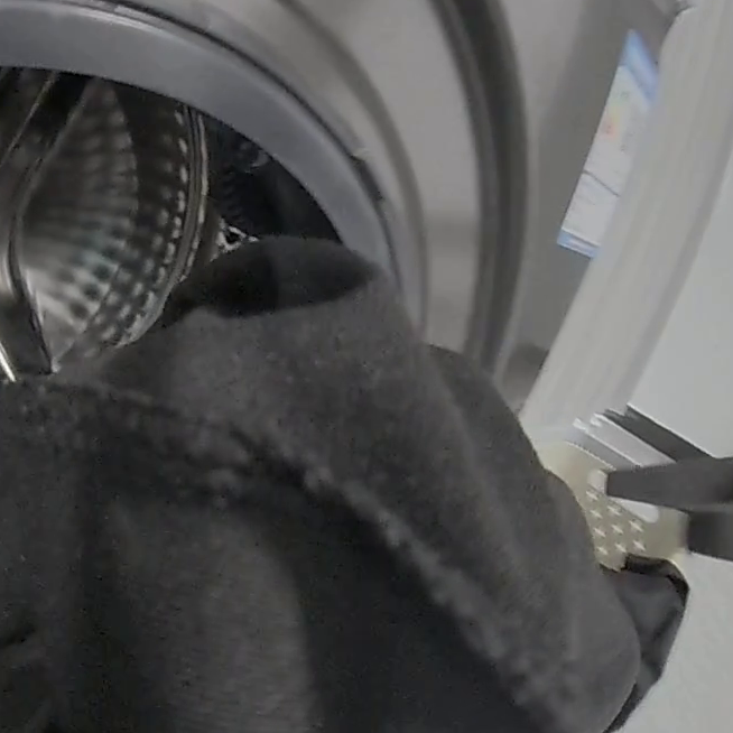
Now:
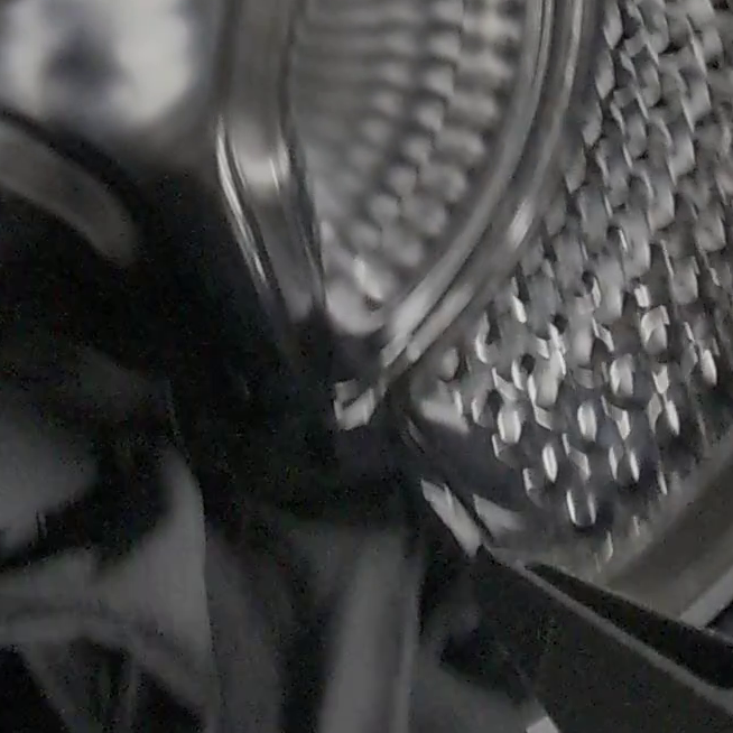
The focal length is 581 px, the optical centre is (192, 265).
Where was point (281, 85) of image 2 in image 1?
[2, 253]
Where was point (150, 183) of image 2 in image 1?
out of view
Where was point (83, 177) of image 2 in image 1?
out of view
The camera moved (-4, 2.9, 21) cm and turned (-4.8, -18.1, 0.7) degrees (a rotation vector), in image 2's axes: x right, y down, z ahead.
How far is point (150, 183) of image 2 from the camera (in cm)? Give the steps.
Match in image 1: out of view, so can't triangulate
Estimated depth ≈ 23.3 cm
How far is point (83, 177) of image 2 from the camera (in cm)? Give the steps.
Match in image 1: out of view, so can't triangulate
Estimated depth ≈ 22.6 cm
